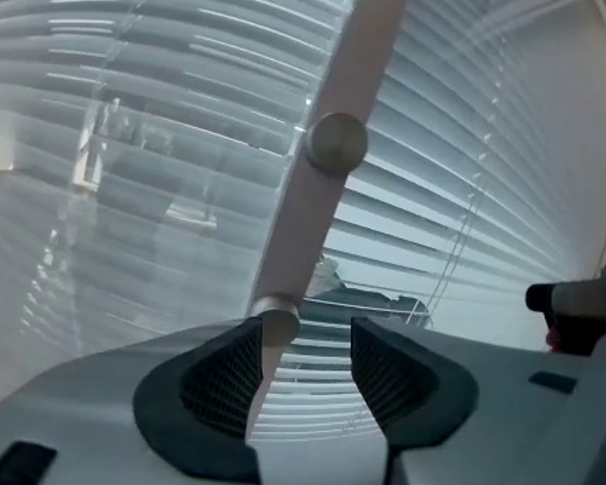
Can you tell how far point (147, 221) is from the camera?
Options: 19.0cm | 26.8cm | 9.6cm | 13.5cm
13.5cm
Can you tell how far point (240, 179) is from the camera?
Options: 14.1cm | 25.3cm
14.1cm
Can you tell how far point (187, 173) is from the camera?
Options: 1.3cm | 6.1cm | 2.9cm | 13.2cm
13.2cm
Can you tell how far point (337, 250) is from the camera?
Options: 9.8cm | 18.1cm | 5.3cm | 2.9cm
18.1cm
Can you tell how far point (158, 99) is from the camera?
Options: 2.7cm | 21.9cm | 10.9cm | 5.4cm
10.9cm
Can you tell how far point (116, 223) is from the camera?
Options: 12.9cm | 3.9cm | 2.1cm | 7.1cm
12.9cm
